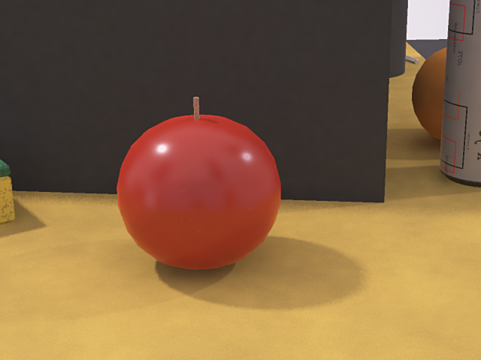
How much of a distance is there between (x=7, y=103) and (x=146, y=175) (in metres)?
0.168

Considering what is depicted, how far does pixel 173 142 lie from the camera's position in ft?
1.216

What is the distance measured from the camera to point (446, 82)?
507 mm

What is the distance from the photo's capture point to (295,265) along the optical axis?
1.325ft

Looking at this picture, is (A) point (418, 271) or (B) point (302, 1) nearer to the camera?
(A) point (418, 271)

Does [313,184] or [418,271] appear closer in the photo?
[418,271]

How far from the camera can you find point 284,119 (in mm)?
476

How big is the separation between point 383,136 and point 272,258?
10.9 cm

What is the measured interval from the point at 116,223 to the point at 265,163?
0.117 m

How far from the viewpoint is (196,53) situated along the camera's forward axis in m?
0.471

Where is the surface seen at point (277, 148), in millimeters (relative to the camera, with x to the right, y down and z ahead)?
(22, -19, 482)

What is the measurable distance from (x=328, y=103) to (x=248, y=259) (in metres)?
0.112

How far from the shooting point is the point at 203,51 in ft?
1.543

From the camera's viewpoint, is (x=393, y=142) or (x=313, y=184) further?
(x=393, y=142)

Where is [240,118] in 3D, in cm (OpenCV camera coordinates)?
(0.0, -3.6, 48.0)

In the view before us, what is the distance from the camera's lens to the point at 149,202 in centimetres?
36.7

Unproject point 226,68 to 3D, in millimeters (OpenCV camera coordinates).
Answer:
(-8, -64, 471)

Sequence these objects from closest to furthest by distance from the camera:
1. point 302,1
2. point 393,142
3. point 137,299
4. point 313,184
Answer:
1. point 137,299
2. point 302,1
3. point 313,184
4. point 393,142

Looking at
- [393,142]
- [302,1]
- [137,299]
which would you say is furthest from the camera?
[393,142]

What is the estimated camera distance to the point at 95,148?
499mm

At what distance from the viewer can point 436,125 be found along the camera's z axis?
57.3cm

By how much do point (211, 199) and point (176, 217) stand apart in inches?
0.69

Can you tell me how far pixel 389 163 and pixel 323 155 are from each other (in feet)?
0.299
